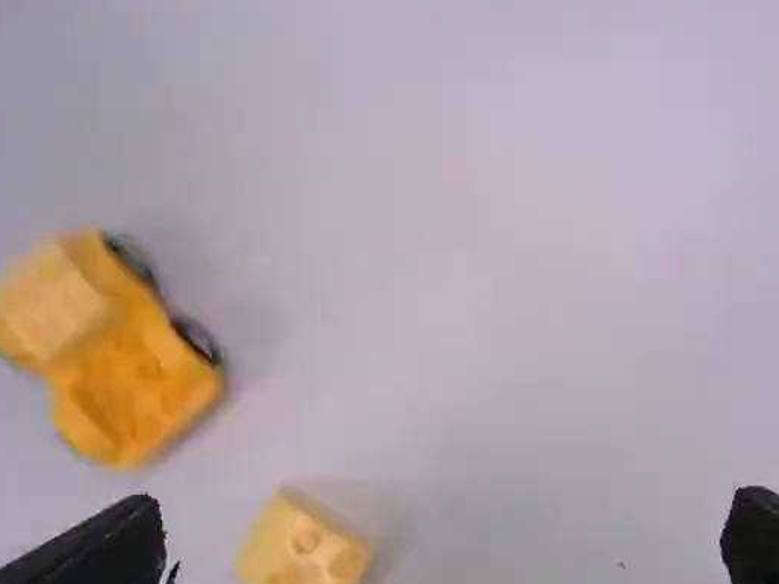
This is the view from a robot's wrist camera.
straight-line distance the car located at (126, 371) to the studded block located at (303, 557):
0.099 m
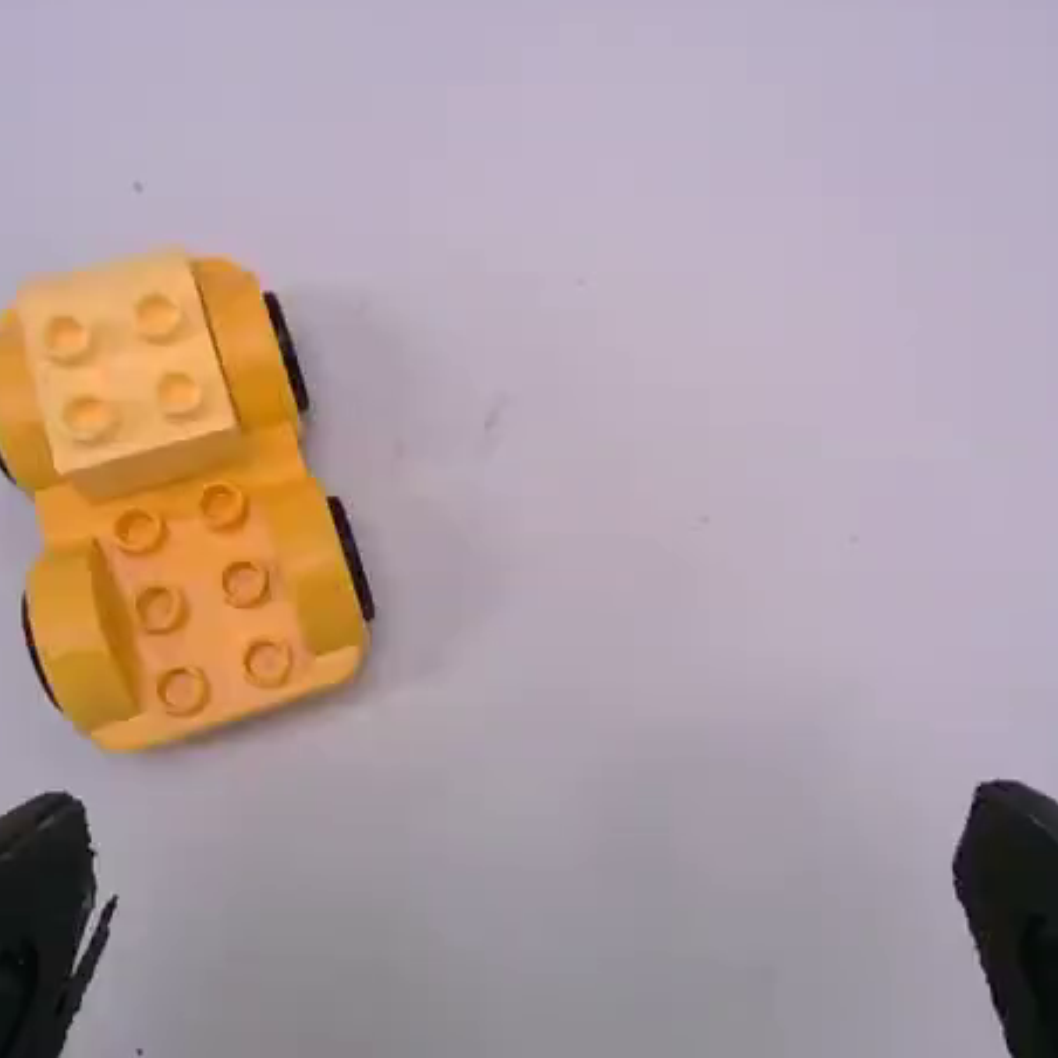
straight-line distance the little yellow car located at (207, 581) to the light yellow block located at (134, 380):
0.039 m
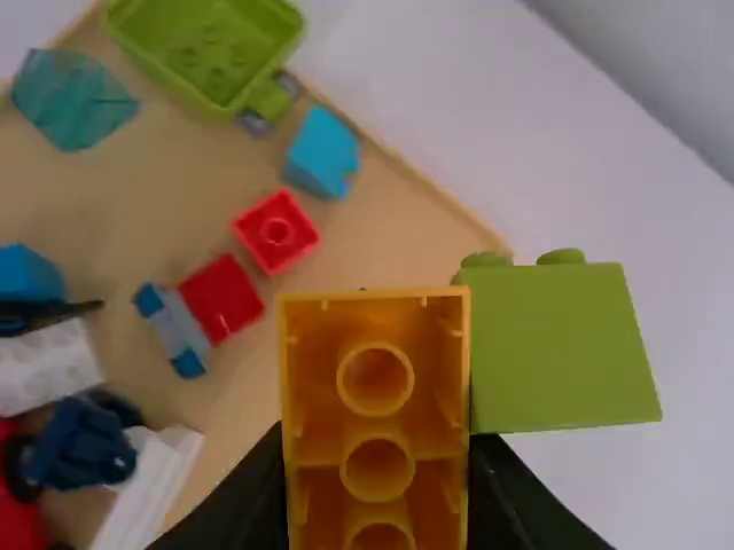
straight-line distance the small red brick located at (275, 230) to the lime-green block located at (562, 350):
0.165 m
